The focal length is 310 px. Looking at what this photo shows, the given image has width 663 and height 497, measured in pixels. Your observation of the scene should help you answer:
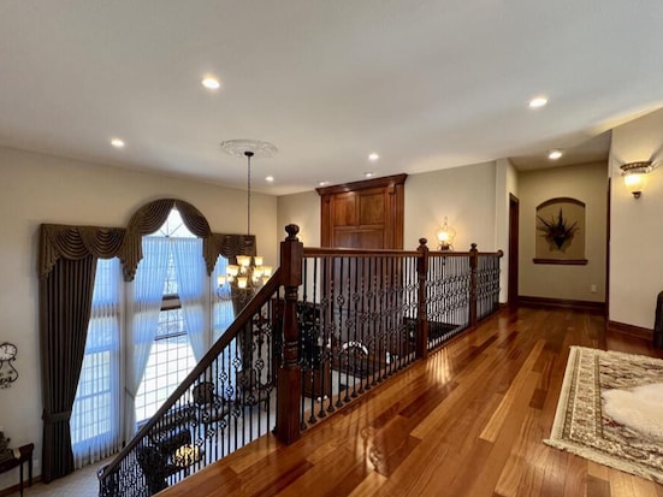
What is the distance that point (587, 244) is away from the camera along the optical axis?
5686mm

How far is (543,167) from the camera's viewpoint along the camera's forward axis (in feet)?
19.5

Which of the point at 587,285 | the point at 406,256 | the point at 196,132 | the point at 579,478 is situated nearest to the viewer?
the point at 579,478

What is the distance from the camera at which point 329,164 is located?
17.6ft

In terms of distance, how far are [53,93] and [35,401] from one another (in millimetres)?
4555

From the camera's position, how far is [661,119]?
3486 millimetres

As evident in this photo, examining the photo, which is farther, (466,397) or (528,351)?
(528,351)

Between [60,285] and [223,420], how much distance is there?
14.6 ft

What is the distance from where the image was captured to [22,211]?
14.6 ft

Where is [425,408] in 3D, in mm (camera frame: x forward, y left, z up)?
(2064, -625, -1075)

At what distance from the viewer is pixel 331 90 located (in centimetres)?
286

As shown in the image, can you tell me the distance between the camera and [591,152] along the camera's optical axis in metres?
4.90

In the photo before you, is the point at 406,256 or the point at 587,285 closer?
the point at 406,256

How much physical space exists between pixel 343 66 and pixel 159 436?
3.34 metres

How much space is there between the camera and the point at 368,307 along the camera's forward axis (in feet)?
7.78

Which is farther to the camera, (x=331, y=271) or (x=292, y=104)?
(x=292, y=104)

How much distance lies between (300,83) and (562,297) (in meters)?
6.06

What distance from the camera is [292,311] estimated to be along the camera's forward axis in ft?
5.58

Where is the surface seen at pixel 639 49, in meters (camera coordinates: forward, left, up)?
(2.33, -2.24, 1.44)

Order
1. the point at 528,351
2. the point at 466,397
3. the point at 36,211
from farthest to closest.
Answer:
the point at 36,211 → the point at 528,351 → the point at 466,397

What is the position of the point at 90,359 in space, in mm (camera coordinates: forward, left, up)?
(5095, 4128, -1897)

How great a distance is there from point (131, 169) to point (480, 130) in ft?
18.7

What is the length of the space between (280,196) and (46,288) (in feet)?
17.1
